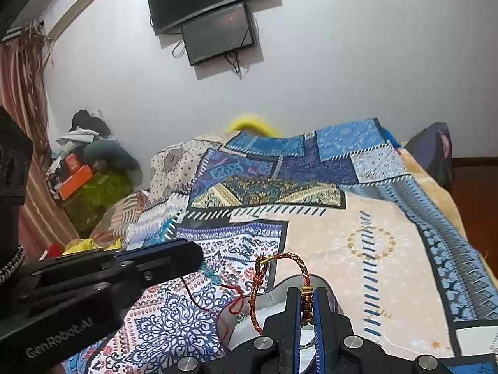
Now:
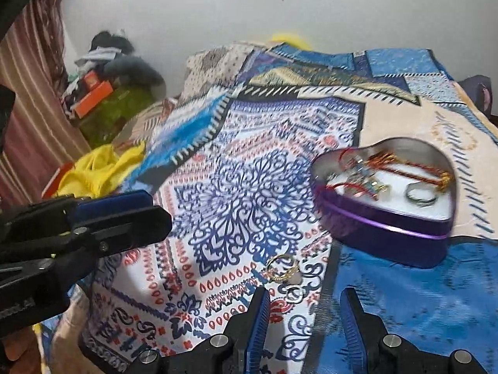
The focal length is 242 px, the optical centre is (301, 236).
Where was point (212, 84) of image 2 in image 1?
[171, 190]
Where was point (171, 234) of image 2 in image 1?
[133, 361]
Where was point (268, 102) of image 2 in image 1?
[206, 229]
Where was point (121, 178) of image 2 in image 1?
hidden
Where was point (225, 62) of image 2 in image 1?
[181, 166]
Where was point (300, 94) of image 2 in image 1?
[232, 218]
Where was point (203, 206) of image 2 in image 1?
[155, 339]
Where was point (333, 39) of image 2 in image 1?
[291, 116]
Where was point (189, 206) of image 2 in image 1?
[146, 337]
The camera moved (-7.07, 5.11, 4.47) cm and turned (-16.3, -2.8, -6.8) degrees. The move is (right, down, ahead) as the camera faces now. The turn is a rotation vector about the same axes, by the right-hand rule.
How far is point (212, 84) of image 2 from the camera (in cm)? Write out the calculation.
Match in image 1: (171, 190)
Lens distortion: too large to triangulate
Depth: about 45.3 cm
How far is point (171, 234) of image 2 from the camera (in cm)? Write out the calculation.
Match in image 1: (133, 361)
Lens distortion: too large to triangulate
Depth: about 15.6 cm
